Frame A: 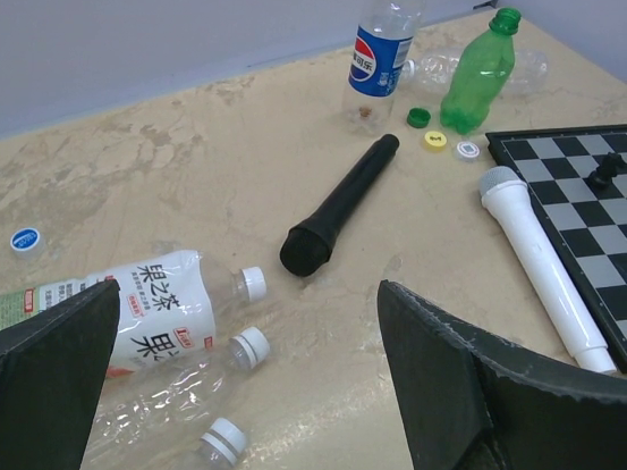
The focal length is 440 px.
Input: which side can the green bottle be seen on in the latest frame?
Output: right
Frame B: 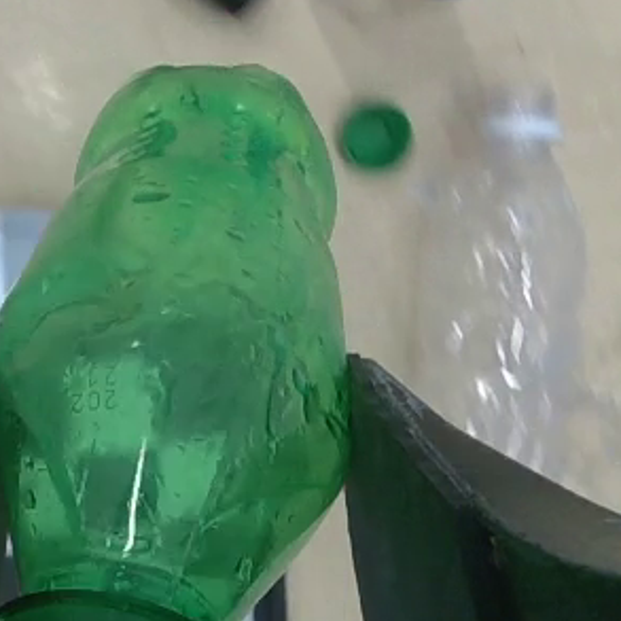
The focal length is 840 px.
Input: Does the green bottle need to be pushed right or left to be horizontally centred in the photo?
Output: right
